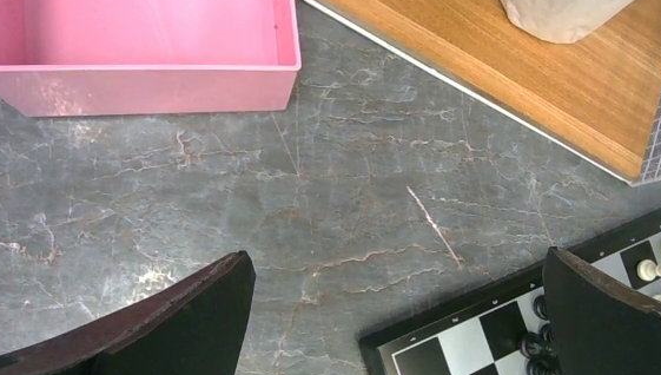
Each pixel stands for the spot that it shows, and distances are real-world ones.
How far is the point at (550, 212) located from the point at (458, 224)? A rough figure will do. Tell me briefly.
approx 8 cm
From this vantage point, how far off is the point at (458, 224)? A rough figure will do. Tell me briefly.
Maybe 35 cm.
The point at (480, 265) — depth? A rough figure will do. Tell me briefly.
Depth: 35 cm.
